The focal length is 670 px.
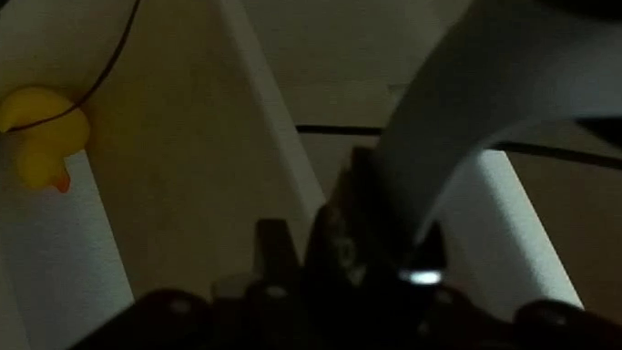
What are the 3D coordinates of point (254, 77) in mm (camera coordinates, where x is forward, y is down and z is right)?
(368, -54, -31)

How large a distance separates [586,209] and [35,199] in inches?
25.36

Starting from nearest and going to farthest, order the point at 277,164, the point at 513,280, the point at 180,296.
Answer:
the point at 180,296 → the point at 277,164 → the point at 513,280

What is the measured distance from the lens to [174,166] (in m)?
0.44

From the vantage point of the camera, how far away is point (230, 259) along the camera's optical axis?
0.40 metres

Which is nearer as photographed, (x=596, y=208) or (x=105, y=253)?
(x=105, y=253)

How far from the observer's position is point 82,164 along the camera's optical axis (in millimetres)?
539

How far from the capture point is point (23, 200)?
507 mm

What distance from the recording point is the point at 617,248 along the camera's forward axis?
834 mm

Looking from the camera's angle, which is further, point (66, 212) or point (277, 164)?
point (66, 212)

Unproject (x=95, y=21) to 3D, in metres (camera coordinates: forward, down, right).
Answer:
(0.438, -0.104, -0.146)

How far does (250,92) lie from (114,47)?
0.537 ft

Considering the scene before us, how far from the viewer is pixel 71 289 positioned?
1.630 feet

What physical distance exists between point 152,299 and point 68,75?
1.348ft

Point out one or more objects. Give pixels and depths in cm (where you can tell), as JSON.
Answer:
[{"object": "band", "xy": [544, 71]}, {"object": "yellow duck", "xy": [45, 130], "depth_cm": 49.5}]

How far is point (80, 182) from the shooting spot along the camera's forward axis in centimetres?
53.4

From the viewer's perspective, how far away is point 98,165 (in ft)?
1.75

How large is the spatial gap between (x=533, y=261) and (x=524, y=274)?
31mm
